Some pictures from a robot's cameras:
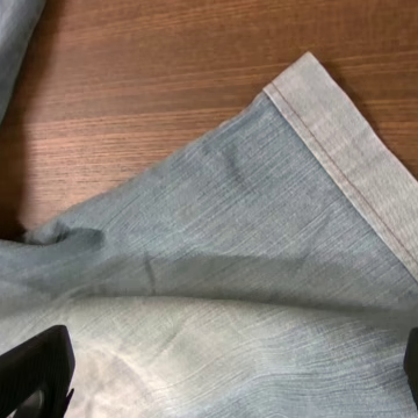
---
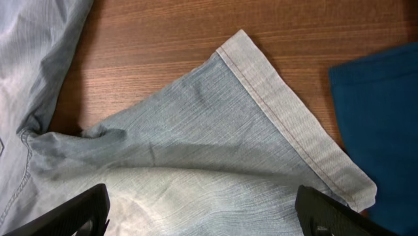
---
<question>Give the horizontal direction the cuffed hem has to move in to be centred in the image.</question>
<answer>left</answer>
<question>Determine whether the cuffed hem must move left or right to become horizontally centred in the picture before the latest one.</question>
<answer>left</answer>
